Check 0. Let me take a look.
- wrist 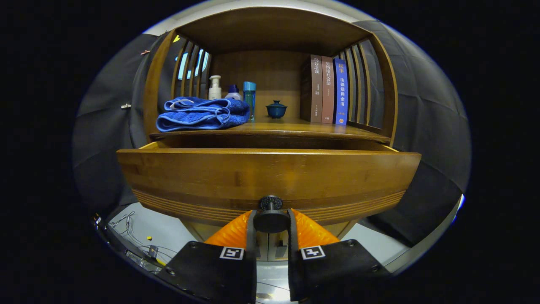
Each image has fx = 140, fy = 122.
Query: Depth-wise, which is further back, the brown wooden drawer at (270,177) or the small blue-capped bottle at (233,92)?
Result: the small blue-capped bottle
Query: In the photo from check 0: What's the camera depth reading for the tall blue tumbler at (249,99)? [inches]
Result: ~15.1 inches
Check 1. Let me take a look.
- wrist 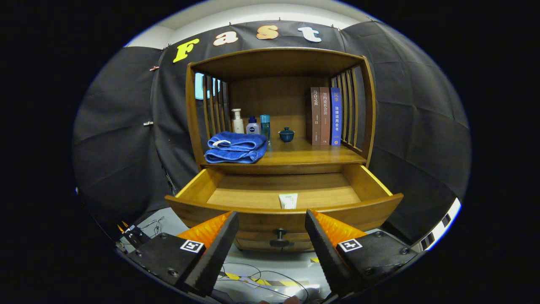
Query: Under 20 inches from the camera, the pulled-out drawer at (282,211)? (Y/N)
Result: Y
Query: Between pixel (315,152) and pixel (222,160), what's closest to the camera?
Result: pixel (222,160)
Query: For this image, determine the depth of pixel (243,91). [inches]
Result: ~24.3 inches
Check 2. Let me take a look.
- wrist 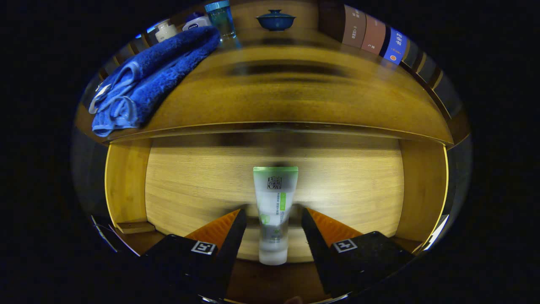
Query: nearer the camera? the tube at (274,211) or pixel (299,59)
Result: pixel (299,59)
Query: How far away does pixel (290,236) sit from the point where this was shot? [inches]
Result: ~6.3 inches
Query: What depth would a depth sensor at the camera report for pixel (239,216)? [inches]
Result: ~5.2 inches
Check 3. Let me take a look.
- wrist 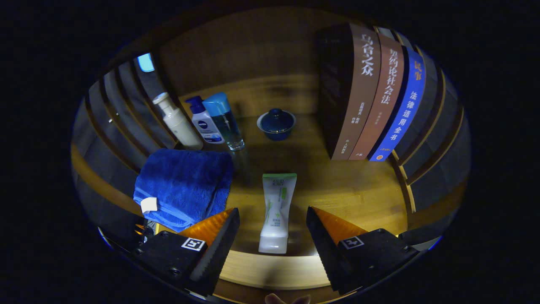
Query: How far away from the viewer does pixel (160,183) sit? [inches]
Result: ~6.8 inches
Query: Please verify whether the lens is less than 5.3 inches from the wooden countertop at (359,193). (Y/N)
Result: N
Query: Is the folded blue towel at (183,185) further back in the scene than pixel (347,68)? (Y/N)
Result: Y
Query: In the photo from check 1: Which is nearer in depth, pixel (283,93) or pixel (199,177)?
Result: pixel (199,177)
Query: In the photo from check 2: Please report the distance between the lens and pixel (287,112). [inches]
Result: ~2.7 inches
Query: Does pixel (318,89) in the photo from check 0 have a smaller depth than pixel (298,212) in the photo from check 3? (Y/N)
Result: N
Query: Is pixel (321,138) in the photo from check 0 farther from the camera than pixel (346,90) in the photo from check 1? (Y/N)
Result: N
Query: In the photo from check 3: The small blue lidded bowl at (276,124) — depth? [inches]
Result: ~9.9 inches
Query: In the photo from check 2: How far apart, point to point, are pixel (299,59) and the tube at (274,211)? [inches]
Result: ~6.3 inches
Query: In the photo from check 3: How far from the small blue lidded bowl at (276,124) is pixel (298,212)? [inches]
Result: ~7.2 inches
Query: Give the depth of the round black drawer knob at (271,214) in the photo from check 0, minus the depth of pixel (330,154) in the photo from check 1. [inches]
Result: -12.3 inches
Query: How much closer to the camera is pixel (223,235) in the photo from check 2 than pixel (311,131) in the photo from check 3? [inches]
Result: 8.4 inches
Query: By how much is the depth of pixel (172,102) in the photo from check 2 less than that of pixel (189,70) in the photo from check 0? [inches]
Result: 8.8 inches
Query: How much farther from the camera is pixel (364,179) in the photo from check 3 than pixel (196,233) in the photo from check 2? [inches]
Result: 4.8 inches
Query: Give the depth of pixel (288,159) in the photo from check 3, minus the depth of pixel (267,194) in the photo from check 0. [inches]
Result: 4.4 inches
